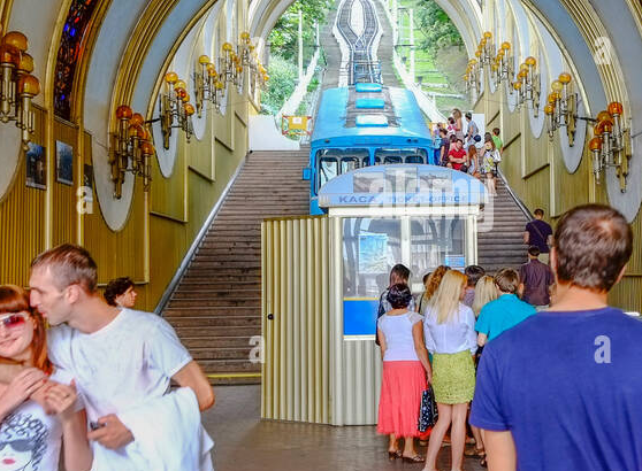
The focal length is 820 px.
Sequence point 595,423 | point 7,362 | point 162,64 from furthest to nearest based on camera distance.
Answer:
1. point 162,64
2. point 7,362
3. point 595,423

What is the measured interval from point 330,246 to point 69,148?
3.91 m

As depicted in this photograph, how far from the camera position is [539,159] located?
680 inches

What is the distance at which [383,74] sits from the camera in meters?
39.0

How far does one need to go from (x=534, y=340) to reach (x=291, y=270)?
767cm

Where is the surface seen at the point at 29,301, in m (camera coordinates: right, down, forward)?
(-0.86, 0.20, 2.60)

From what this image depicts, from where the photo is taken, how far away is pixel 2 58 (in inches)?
323

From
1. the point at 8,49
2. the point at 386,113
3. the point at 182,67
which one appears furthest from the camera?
the point at 386,113

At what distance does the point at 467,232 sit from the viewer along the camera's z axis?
9.33m

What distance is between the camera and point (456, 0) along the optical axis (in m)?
24.2

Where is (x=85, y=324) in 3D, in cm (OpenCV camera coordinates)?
(-70, 27, 262)

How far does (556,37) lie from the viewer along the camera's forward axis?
1384cm

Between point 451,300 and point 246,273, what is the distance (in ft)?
36.2

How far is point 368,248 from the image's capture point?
9.14 meters

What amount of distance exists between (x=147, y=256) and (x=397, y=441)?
797cm

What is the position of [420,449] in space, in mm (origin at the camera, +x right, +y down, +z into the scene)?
(979, 2083, 7845)

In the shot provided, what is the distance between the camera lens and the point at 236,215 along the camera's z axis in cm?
2139

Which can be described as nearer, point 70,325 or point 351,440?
point 70,325

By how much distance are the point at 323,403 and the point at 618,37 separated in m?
6.74

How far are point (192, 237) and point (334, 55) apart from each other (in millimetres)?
23463

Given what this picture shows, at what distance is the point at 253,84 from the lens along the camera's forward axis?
26.4m

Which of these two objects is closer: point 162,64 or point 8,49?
point 8,49

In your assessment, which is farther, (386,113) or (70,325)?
(386,113)
